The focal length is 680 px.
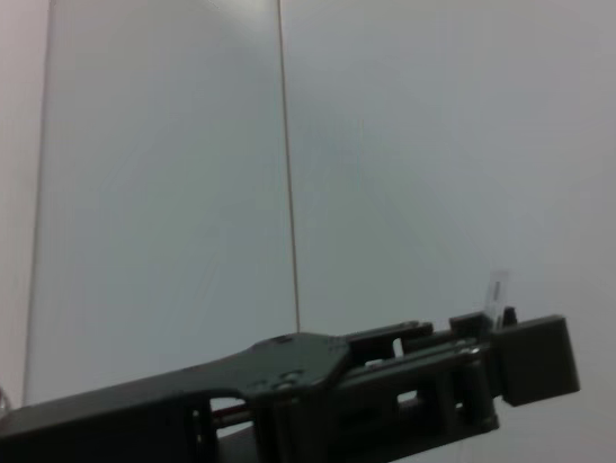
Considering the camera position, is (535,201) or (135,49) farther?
(135,49)

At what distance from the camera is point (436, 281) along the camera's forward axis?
1.762ft

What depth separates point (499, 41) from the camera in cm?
55.8

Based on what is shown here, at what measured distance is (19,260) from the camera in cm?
81.5

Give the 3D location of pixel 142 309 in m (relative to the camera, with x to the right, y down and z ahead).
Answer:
(-0.173, 0.081, 0.710)

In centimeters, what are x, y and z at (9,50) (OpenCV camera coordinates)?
(-37.0, -22.5, 85.4)

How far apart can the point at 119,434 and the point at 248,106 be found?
0.531 meters

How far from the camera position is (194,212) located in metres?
0.700

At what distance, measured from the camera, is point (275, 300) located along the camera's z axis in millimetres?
619

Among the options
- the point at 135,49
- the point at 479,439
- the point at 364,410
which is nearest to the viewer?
the point at 364,410

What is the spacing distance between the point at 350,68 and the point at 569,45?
0.192 m

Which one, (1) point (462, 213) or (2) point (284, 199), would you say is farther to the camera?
(2) point (284, 199)

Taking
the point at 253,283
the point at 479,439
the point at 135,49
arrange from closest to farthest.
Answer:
the point at 479,439
the point at 253,283
the point at 135,49

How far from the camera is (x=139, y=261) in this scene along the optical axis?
729mm

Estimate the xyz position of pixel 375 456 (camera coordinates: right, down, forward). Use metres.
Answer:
(0.019, 0.064, 0.193)

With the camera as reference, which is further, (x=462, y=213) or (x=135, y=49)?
(x=135, y=49)

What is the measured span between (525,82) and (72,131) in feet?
1.795

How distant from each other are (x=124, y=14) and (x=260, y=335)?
1.494ft

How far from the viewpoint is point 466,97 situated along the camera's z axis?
561 mm

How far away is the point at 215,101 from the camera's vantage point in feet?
2.362

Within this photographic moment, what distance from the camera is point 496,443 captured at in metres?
0.483

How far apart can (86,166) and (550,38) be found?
53.2 cm

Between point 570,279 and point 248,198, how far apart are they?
310 mm
